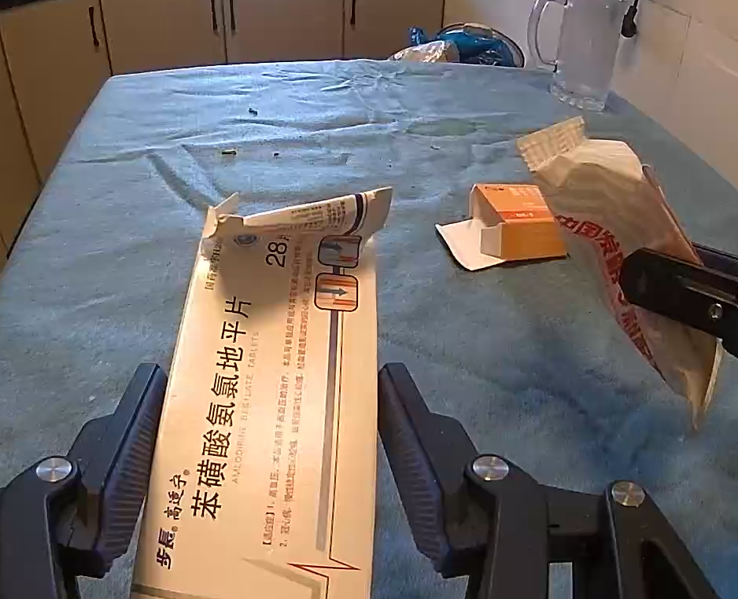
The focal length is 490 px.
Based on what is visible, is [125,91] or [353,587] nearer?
[353,587]

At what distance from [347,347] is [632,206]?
4.10 inches

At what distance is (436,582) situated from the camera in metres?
0.15

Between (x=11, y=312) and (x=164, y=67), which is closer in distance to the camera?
(x=11, y=312)

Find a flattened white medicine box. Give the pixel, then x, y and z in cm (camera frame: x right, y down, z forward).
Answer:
(276, 433), at (-2.0, 3.0, 10.4)

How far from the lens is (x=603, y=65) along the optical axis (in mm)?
507

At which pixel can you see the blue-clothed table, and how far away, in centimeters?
[135, 292], 23.7 centimeters

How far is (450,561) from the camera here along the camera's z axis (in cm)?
7.1

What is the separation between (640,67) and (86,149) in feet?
2.78

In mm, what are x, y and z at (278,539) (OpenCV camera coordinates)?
(-16, 50, 90)

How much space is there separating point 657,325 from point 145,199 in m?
0.31

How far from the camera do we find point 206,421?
10.2 centimetres

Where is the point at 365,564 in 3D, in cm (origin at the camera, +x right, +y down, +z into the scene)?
(0.2, 5.5, 9.0)

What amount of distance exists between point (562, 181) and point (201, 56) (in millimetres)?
1418

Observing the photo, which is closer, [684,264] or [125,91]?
[684,264]

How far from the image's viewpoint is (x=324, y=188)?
331 mm

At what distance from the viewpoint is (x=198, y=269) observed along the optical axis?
0.12 meters

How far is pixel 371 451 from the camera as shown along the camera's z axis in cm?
10.6

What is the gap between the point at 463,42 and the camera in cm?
90.5
